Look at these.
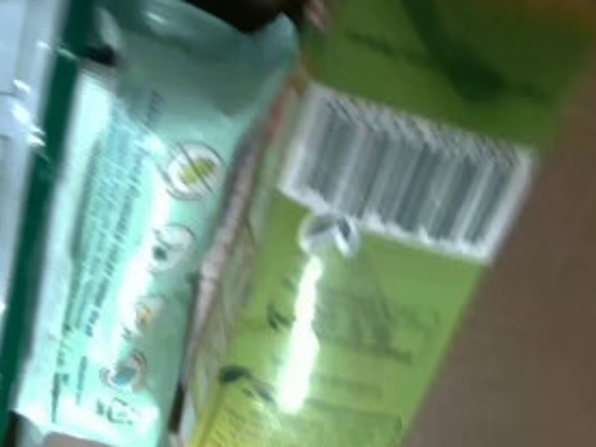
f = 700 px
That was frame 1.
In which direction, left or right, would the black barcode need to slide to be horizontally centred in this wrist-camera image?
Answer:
left
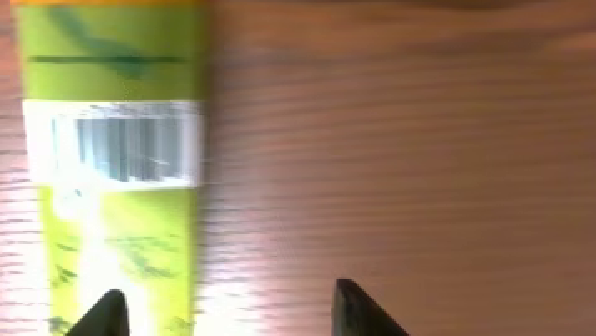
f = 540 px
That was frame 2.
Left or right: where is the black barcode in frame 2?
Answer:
left
